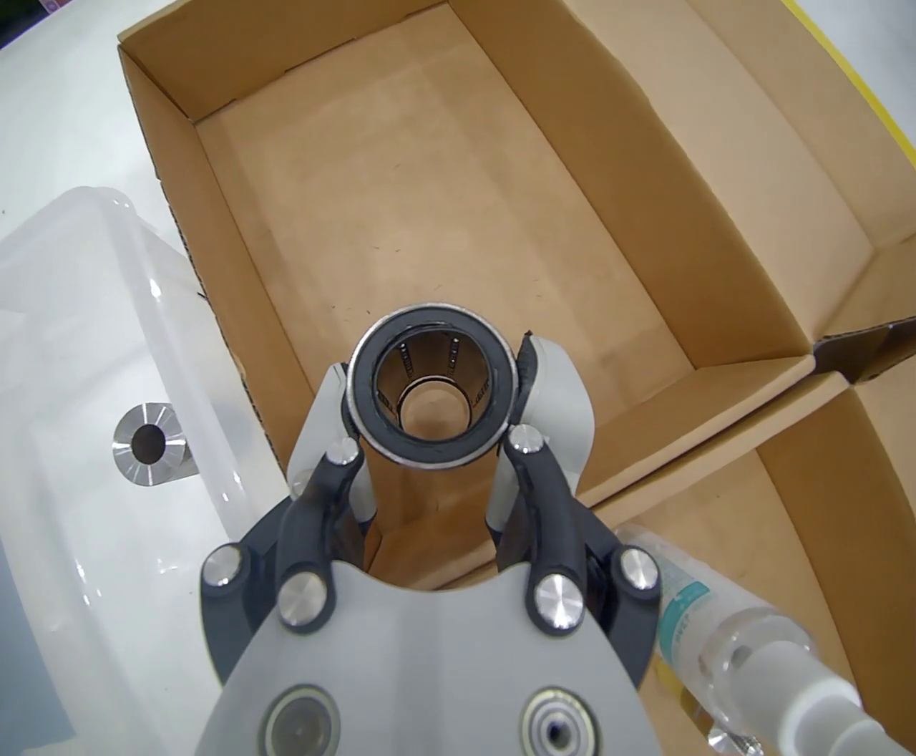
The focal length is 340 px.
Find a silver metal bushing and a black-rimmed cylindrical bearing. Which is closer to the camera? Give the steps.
Silver metal bushing: at (150, 444), depth: about 15.4 cm
Black-rimmed cylindrical bearing: at (433, 459), depth: about 10.0 cm
Comparison: 10.0 < 15.4
Closer: black-rimmed cylindrical bearing
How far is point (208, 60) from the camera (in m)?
0.20
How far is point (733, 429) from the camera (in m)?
0.13
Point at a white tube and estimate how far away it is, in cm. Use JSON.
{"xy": [688, 608], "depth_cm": 10.8}
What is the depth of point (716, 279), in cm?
15.3
